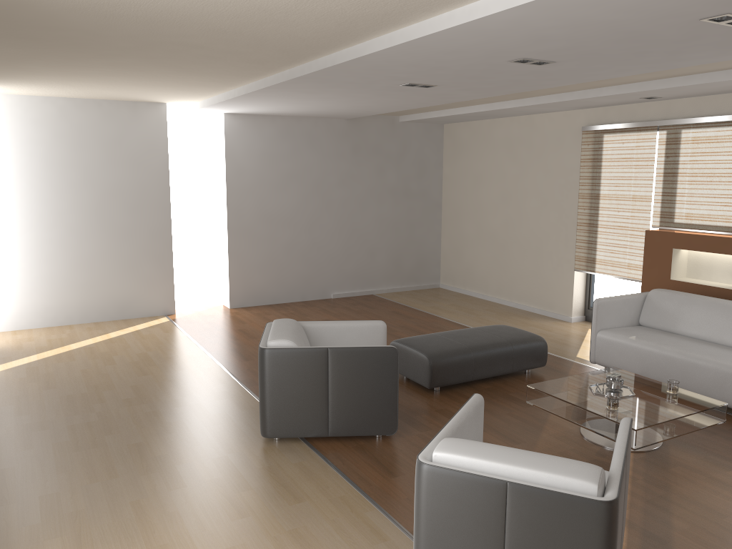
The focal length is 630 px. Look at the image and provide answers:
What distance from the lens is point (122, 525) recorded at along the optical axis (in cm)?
321

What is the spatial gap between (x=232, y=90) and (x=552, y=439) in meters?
4.44

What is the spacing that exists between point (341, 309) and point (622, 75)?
465 cm

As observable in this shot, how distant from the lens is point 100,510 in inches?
132

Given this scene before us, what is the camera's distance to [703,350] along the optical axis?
200 inches

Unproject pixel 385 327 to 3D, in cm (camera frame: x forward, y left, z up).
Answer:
(483, -15, -41)

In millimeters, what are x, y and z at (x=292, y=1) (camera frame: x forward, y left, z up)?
(3065, 358, 1322)

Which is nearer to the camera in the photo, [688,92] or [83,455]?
[83,455]

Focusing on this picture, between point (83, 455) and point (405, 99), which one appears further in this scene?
point (405, 99)

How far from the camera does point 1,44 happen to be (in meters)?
4.15

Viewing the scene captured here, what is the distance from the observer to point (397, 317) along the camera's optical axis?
7914 millimetres

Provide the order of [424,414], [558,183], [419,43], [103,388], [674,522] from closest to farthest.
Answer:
[674,522]
[419,43]
[424,414]
[103,388]
[558,183]

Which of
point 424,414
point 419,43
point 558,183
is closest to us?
point 419,43

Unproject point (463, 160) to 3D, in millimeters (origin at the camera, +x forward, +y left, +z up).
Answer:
(9252, -1424, 1664)

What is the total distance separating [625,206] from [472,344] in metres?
2.75

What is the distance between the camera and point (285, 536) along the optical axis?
10.3ft

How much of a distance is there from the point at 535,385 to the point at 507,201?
4462 mm

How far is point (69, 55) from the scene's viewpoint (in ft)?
14.8

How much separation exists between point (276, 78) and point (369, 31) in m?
1.82

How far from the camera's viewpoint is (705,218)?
6078 mm

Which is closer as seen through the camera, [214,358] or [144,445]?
[144,445]

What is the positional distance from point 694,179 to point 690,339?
1669 millimetres

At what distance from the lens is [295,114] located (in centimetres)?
816
